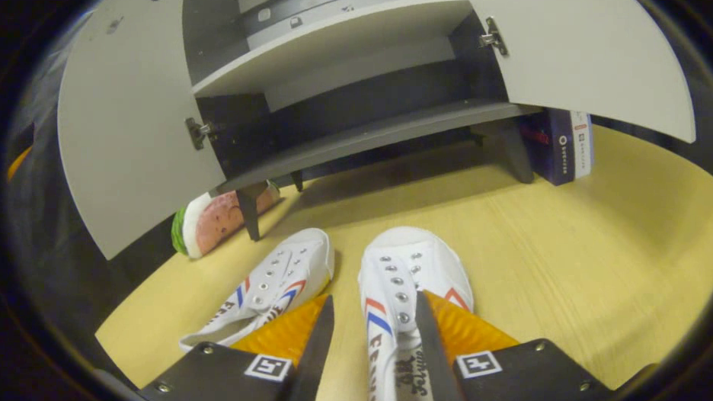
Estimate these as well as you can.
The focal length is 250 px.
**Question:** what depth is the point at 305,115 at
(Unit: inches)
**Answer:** 21.7 inches.

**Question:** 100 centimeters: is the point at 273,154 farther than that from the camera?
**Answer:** No.

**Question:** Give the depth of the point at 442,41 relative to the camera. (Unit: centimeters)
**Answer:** 42.7 centimeters.

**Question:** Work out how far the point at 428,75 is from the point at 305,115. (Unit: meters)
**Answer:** 0.311 meters.

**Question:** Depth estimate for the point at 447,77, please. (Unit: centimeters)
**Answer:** 46.4 centimeters.

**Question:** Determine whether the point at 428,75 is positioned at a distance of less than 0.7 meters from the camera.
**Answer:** Yes.

